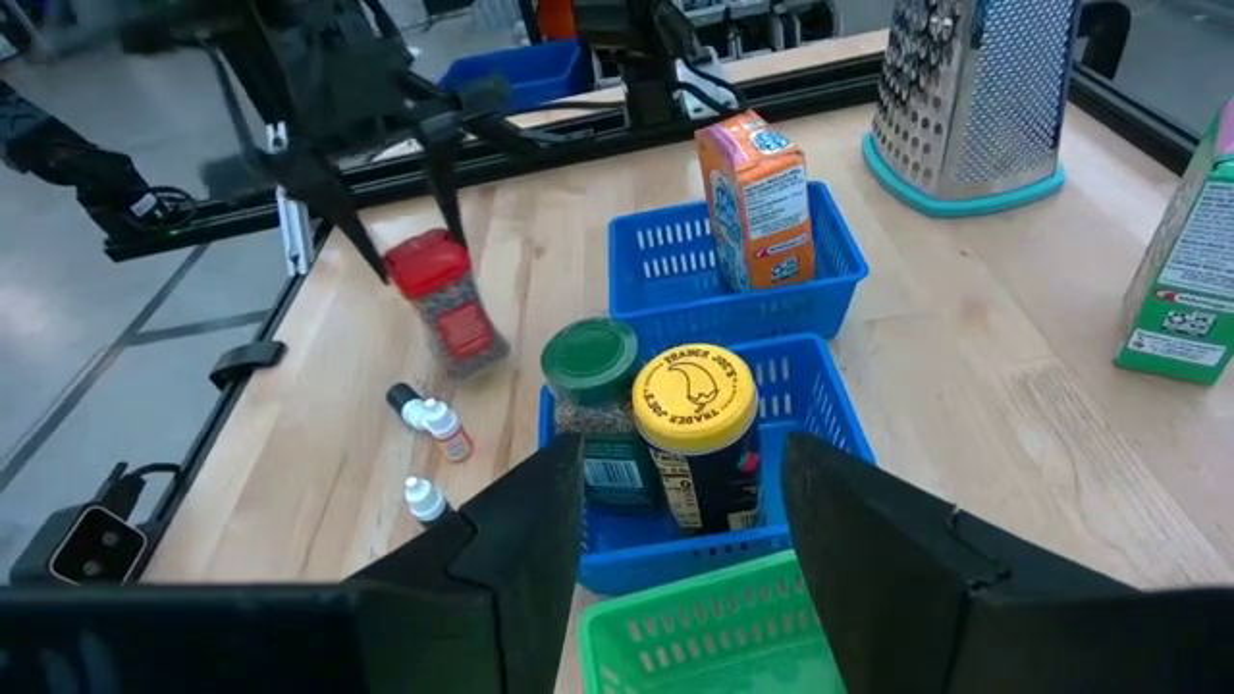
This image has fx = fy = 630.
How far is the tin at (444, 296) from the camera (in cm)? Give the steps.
True size ≈ 9.6 cm
Endpoints: (414, 235), (480, 366)
Size in pixels = sqrt((480 - 414)^2 + (366 - 235)^2) = 147 px
Distance from the camera = focal length * true size / size in pixels = 630 * 9.6 / 147 = 41.1 cm
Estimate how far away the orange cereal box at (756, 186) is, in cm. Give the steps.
True size ≈ 10.2 cm
Endpoints: (744, 113), (774, 286)
Size in pixels = sqrt((774 - 744)^2 + (286 - 113)^2) = 176 px
Distance from the camera = focal length * true size / size in pixels = 630 * 10.2 / 176 = 36.5 cm
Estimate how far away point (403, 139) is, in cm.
37.4
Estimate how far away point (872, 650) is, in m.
0.076
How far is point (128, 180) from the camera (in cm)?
66.7
